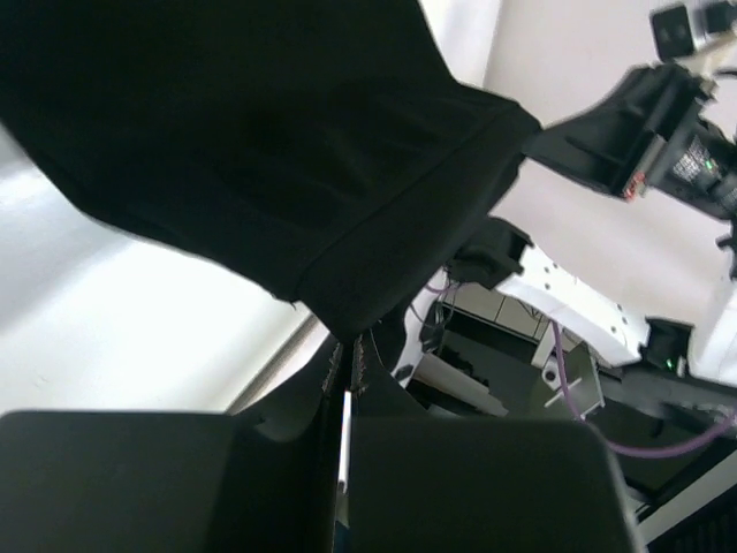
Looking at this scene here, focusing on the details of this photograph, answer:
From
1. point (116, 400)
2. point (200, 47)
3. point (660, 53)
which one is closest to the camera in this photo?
point (200, 47)

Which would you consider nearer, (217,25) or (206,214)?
(206,214)

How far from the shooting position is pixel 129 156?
180 mm

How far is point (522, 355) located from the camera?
3717mm

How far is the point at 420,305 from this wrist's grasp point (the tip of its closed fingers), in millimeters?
768

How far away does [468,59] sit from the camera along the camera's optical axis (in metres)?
0.60

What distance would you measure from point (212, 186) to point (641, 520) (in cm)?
490.1

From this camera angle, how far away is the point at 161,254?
236mm

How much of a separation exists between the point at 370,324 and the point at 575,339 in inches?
39.00

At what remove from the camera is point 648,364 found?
557 mm

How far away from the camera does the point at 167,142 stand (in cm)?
19.2

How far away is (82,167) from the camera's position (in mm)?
169

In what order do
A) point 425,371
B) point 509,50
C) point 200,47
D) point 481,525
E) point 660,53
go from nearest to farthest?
point 481,525 < point 200,47 < point 660,53 < point 509,50 < point 425,371

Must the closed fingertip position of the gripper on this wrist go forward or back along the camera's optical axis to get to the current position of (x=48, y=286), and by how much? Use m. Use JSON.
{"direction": "forward", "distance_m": 0.036}

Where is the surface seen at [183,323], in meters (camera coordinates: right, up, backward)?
(-0.112, -0.026, -0.273)

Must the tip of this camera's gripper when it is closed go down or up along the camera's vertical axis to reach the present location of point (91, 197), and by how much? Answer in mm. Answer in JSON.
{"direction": "up", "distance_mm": 48}

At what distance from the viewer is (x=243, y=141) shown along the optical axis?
21.8 cm

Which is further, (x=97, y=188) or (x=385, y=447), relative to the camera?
(x=97, y=188)

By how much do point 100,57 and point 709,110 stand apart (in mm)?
754

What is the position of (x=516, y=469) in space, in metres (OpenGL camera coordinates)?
(0.010, -0.013, -0.031)

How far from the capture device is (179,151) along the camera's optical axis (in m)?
0.19

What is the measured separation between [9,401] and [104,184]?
0.334 ft

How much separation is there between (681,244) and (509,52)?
1.396 ft

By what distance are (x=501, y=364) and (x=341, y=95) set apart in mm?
3910

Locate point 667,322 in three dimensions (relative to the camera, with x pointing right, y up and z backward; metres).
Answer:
(0.387, -0.053, -0.581)

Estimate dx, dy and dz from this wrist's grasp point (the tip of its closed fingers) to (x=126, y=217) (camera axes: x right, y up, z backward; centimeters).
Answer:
(-8.7, 4.1, -2.3)

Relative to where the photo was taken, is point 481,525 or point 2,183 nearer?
point 481,525
